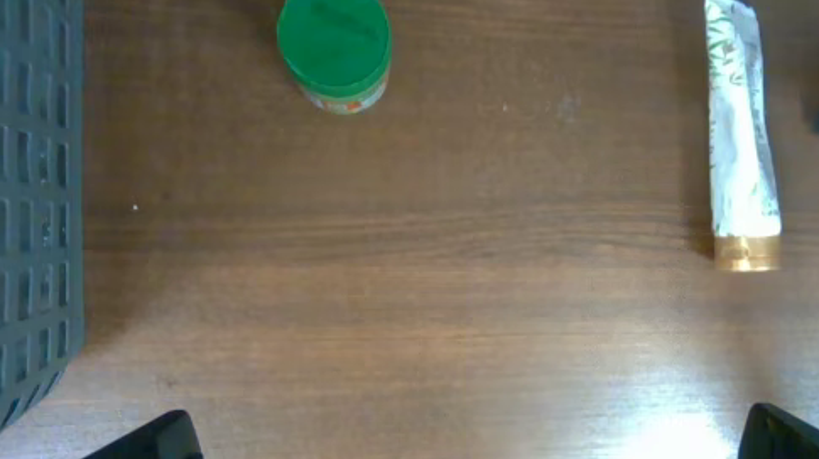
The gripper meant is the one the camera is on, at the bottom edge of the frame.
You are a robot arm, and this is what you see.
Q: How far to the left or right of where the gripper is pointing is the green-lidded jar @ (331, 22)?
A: Left 84 millimetres
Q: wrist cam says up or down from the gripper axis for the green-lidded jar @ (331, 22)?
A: Up
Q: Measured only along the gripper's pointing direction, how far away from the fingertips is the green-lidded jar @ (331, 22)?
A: 276 millimetres
